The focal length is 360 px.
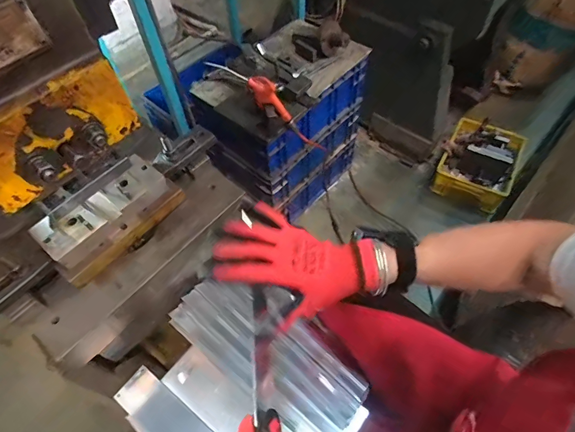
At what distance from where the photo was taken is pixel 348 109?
1183 mm

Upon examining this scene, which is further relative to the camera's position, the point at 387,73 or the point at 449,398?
the point at 387,73

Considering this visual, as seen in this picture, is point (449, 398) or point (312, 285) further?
point (449, 398)

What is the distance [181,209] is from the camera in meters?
0.601

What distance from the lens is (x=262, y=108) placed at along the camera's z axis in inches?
33.37

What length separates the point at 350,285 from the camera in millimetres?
378

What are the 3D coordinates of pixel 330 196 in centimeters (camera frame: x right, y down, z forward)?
(16.6, -7.6, 137.4)

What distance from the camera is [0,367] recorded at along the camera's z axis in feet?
3.805

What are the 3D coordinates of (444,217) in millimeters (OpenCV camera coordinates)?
(577, 6, 1324)

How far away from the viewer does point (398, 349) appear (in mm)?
543

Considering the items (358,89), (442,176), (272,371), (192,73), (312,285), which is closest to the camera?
(312,285)

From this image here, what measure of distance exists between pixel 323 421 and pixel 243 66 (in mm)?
909

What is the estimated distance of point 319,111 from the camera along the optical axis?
106.1cm

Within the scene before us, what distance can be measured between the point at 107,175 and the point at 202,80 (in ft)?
2.143

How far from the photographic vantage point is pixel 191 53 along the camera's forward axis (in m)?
1.843

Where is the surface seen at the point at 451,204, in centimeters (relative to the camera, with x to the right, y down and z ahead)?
(59.6, -4.0, 131.2)

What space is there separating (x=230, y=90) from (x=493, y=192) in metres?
0.932

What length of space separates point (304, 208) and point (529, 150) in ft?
2.609

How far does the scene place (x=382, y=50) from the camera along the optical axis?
1235 millimetres

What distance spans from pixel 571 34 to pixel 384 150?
713mm

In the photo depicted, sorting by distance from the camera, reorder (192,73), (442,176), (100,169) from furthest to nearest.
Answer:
1. (442,176)
2. (192,73)
3. (100,169)

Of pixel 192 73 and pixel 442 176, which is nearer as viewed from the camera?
pixel 192 73
